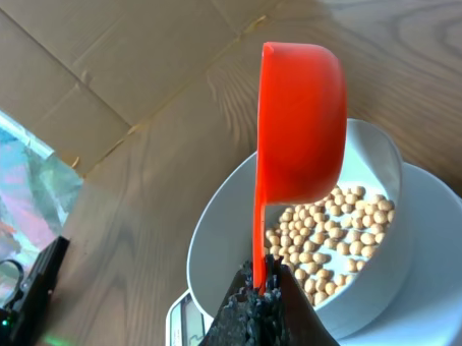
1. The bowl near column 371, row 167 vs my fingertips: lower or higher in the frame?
Higher.
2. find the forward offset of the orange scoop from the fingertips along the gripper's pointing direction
29 millimetres.
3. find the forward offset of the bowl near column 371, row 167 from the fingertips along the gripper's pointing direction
88 millimetres.
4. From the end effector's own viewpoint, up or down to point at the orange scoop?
Up.
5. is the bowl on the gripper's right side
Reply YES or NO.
YES.
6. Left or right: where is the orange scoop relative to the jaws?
Right.
